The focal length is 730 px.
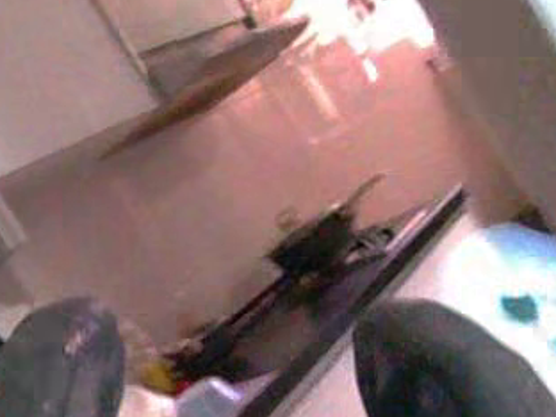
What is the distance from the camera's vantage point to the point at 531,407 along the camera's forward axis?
0.233 ft

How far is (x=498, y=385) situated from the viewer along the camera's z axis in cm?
7.4

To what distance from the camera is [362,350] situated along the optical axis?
10.0cm

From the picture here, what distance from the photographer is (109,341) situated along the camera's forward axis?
0.289ft

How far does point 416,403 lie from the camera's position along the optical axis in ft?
0.27
